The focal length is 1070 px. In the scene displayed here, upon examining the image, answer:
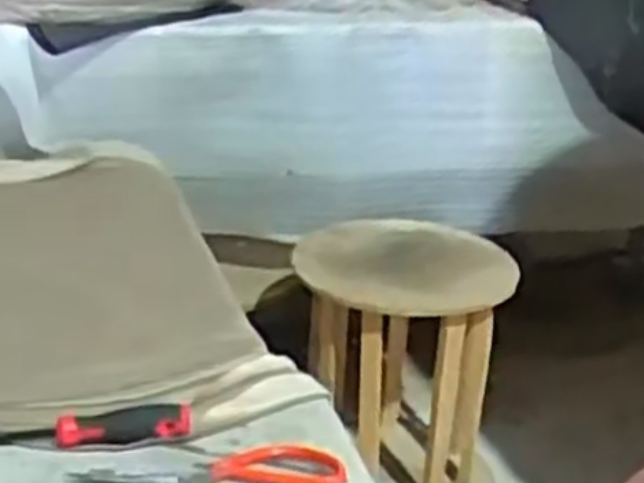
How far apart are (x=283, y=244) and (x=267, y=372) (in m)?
0.769

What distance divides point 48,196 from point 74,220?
0.148ft

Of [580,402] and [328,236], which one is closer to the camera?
[328,236]

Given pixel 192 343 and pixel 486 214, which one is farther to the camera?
pixel 486 214

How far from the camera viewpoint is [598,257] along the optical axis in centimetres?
180.1

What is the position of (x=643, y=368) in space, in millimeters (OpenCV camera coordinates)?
(571, 225, 1893)

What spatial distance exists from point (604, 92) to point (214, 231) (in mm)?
630

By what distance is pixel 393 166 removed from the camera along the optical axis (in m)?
1.623

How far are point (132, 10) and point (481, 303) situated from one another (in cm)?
60.3

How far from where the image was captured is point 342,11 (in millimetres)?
1495

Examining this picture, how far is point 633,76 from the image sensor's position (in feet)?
5.336

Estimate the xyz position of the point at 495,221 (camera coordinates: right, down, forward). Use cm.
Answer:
(27.6, -3.2, 170.6)

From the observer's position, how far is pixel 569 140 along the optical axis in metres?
1.716

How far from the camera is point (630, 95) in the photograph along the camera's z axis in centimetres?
163.5

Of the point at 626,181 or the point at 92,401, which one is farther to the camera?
the point at 626,181

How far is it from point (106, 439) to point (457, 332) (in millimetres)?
665

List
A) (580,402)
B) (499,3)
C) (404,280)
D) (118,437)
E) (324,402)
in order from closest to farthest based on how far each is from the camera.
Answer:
(118,437) < (324,402) < (404,280) < (499,3) < (580,402)

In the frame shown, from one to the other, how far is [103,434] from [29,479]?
64mm

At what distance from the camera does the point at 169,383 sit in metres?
0.912

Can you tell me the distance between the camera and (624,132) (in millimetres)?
1670

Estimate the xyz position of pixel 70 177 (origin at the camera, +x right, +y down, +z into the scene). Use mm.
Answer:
(-323, -82, 1389)

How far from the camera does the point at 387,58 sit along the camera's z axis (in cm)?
154.1

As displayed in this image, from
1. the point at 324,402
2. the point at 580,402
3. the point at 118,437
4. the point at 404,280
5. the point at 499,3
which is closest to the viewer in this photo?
the point at 118,437
